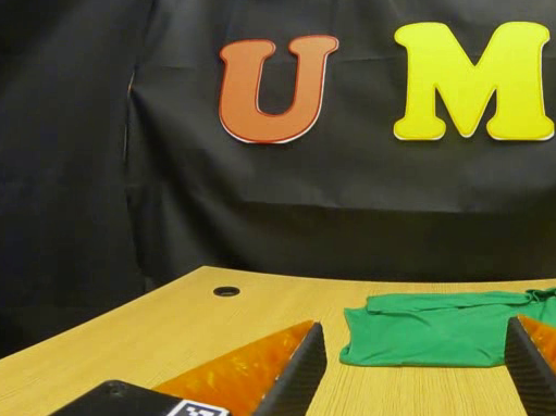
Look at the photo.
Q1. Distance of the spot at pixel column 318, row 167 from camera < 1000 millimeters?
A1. yep

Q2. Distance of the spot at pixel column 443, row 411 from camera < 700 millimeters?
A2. yep

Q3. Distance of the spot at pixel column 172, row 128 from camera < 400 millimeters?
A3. nope

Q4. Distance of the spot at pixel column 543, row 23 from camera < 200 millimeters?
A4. nope

